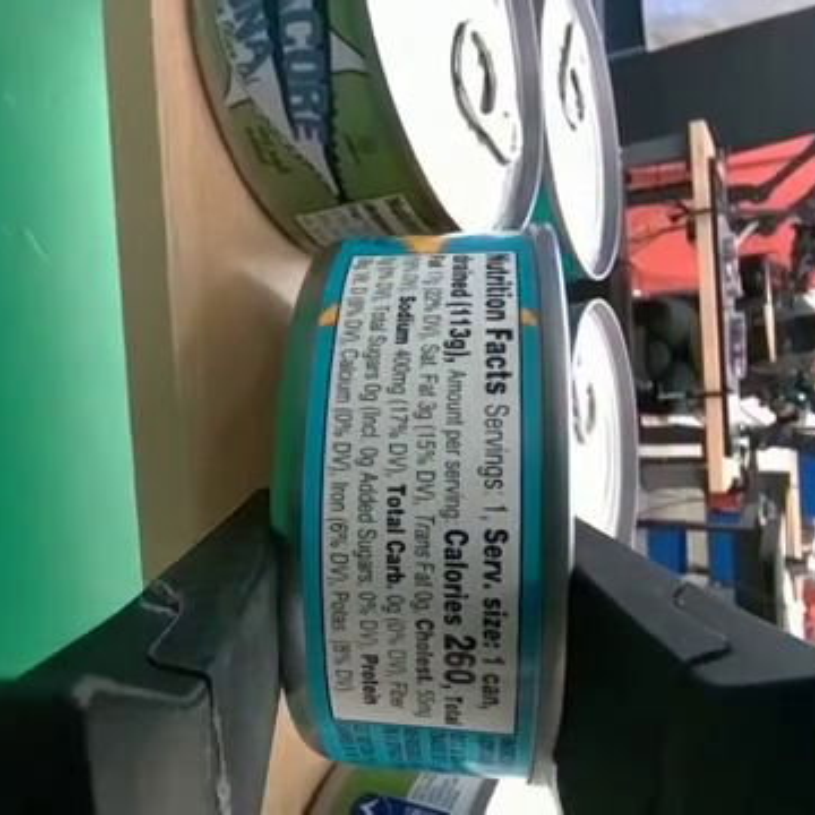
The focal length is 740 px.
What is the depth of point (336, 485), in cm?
8.3
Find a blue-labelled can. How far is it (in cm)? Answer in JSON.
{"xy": [422, 487], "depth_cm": 8.1}
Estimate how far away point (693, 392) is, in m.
2.578
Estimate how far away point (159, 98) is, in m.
0.114
